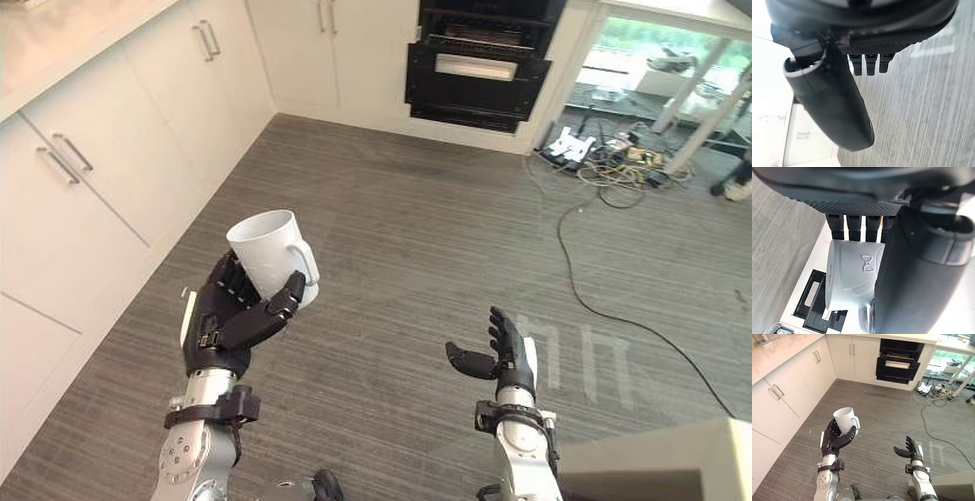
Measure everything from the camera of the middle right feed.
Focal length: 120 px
Query: Can you tell how far the spot at column 904, row 305 is from the camera?
Result: Roughly 51 mm.
Query: What's the 3D distance the spot at column 798, row 200 to the cup seen at column 851, row 277?
Result: My estimate is 73 mm.
Query: how far away is the spot at column 798, row 200 from the camera in this shot
Result: Close to 64 mm.
Query: Guess how far the spot at column 877, row 322 is from the lens.
Result: Roughly 67 mm.
Query: What depth would a depth sensor at the camera report for the cup seen at column 851, row 277?
Result: Looks like 112 mm.
Query: The spot at column 838, row 282: less than 230 mm from camera?
Result: Yep.
Query: Judging by depth only, is the spot at column 789, row 181 nearer to the viewer than the spot at column 855, row 253?
Result: Yep.
Query: So is the spot at column 961, row 170 further from the camera than 20 mm, would you say?
Result: Yep.
